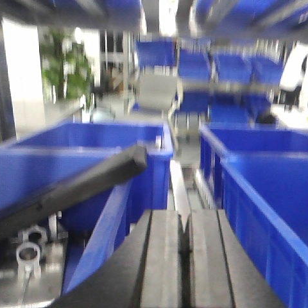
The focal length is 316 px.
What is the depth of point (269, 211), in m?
0.394
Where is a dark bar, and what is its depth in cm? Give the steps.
Position in the image: (64, 193)
Endpoints: (56, 184), (67, 207)
Size in pixels = √((67 - 56)² + (207 - 184)²) = 25 px
True size ≈ 4.0 cm
Distance from the camera = focal length · true size / size in pixels = 316 · 4.0 / 25 = 50.6 cm
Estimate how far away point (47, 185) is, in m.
0.578
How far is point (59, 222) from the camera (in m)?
0.554
